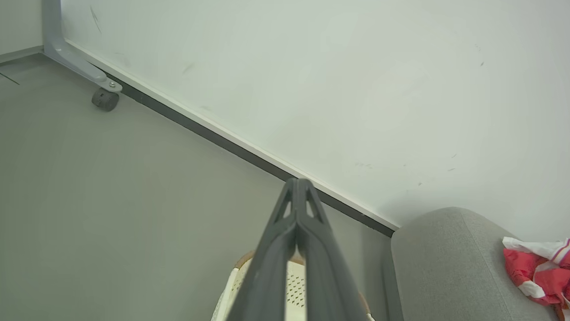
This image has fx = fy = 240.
the spot at x=310, y=50 camera depth	57.6 centimetres.
distance camera to the spot at x=518, y=198	69.4 centimetres.
farther-by the spot at x=264, y=147 vs the spot at x=41, y=248	34.8 centimetres.
